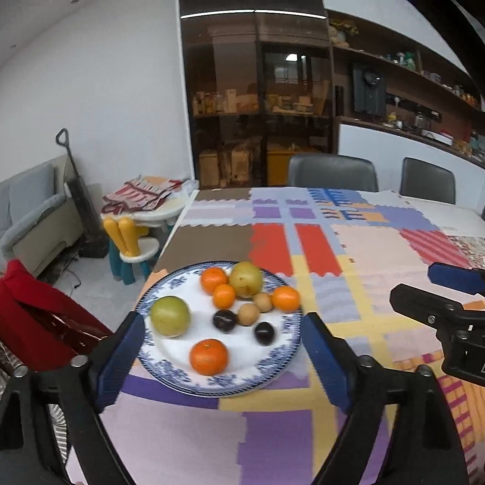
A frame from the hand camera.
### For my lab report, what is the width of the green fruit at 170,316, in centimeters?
Best guess: 4.7 centimeters.

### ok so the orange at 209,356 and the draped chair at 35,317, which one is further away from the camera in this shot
I think the draped chair.

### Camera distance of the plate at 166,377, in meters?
0.206 meters.

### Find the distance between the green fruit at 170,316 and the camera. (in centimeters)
Roughly 24.2 centimeters.

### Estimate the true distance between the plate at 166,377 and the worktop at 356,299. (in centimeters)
Best guess: 27.4 centimeters.

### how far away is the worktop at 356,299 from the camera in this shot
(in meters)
Looks like 0.291 meters.

